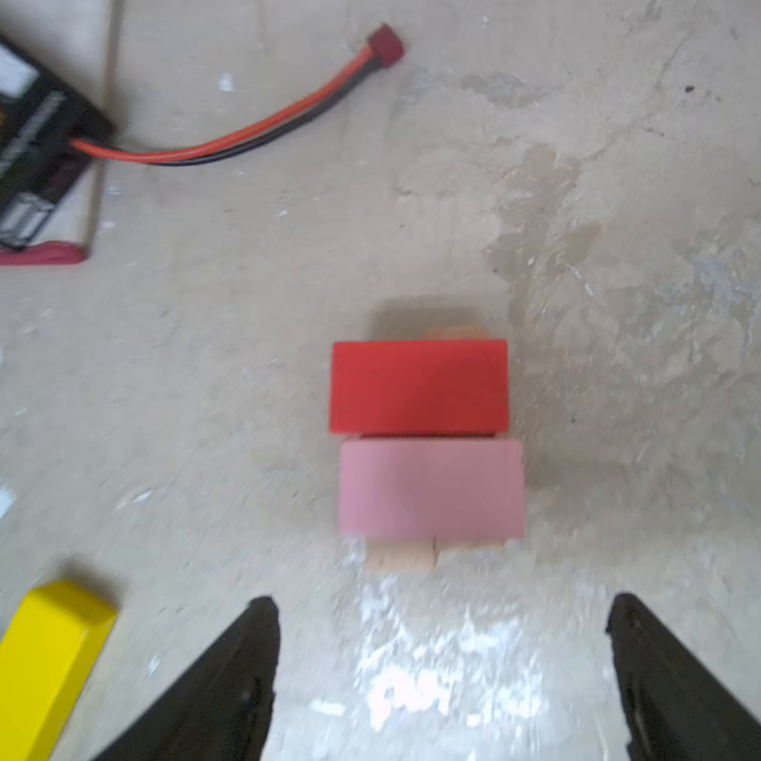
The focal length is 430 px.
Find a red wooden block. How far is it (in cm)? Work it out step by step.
Location: (406, 387)
Edge pixels: (331, 387), (508, 387)
Size in the image = 508 - 331 = 177 px
Real size ≈ 5.9 cm
Distance = focal length × real size / size in the image = 430 × 5.9 / 177 = 14.3 cm
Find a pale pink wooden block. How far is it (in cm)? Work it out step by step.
Location: (418, 487)
Edge pixels: (340, 487), (524, 490)
Size in the image = √((524 - 340)² + (490 - 487)²) = 184 px
Real size ≈ 5.9 cm
Distance = focal length × real size / size in the image = 430 × 5.9 / 184 = 13.8 cm
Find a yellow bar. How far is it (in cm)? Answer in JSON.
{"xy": [17, 715], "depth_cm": 15.0}
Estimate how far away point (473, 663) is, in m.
0.16
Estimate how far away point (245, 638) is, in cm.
7.9
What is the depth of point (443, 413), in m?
0.14
